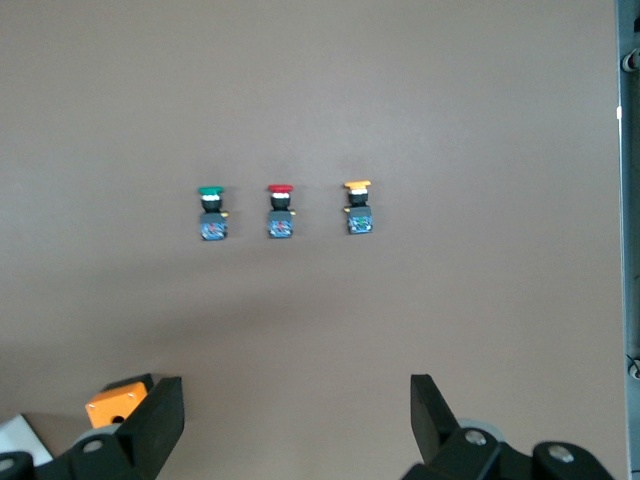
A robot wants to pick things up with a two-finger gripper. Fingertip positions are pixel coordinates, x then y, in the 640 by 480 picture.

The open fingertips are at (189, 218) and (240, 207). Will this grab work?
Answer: Yes

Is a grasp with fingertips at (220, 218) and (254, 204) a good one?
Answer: No

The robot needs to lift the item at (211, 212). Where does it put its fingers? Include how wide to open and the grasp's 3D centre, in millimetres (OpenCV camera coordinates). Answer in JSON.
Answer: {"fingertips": [[197, 213], [235, 212]], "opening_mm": 57, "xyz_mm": [-161, -43, 587]}

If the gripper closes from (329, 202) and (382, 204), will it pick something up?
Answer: Yes

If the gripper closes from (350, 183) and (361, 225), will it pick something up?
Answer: No

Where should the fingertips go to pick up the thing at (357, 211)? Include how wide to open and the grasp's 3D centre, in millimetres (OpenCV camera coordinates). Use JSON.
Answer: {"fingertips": [[337, 208], [374, 206]], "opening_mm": 56, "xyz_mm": [52, -52, 596]}

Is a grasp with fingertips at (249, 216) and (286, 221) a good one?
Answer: No

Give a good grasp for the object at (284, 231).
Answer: [[263, 210], [301, 211]]

